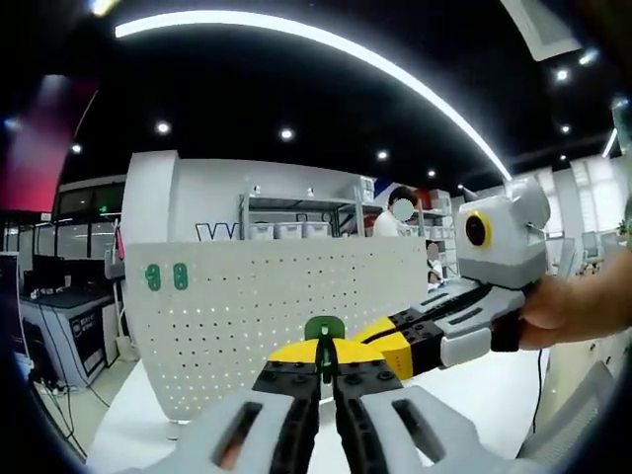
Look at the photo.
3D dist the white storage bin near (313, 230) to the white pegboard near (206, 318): 86 in
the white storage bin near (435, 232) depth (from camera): 148 in
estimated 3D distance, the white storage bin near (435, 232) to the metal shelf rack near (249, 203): 137 in
